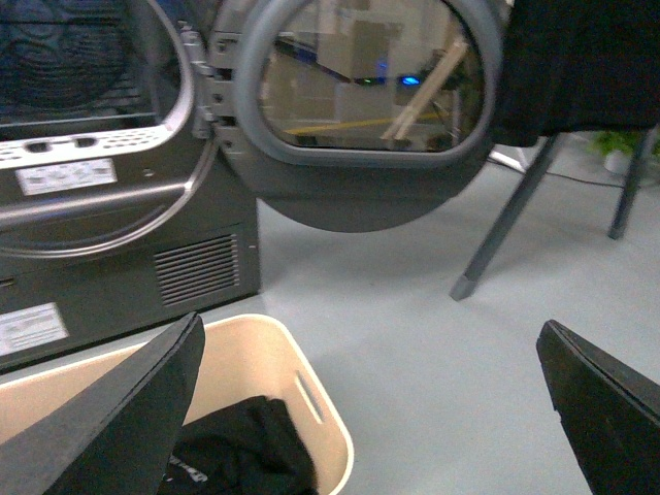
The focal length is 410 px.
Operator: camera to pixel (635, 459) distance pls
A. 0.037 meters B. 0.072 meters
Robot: B.
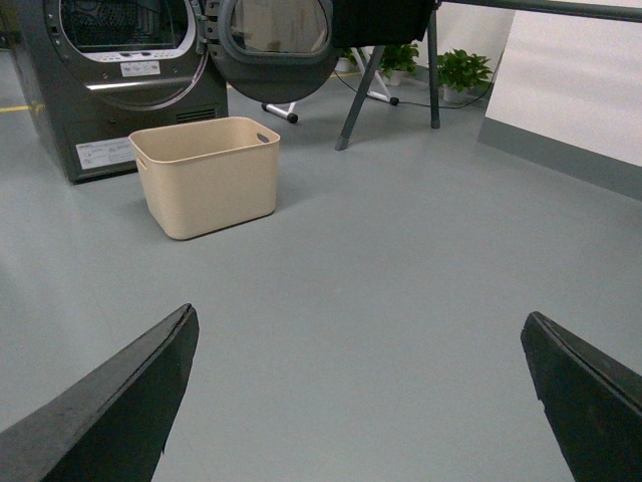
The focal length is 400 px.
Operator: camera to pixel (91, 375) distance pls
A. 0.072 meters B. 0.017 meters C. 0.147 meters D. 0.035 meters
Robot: A.
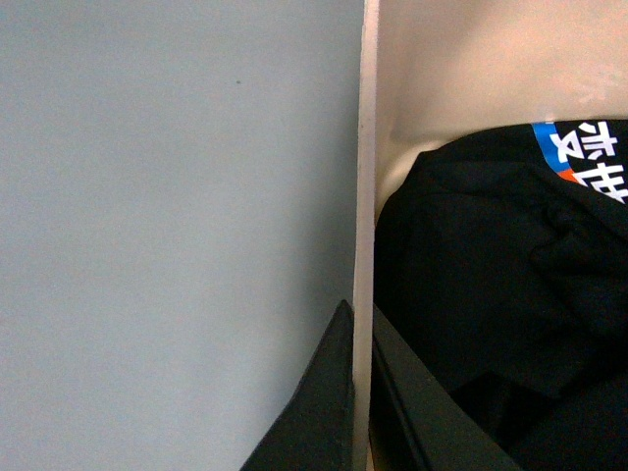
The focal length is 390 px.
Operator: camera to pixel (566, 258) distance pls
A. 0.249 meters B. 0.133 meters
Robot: A.
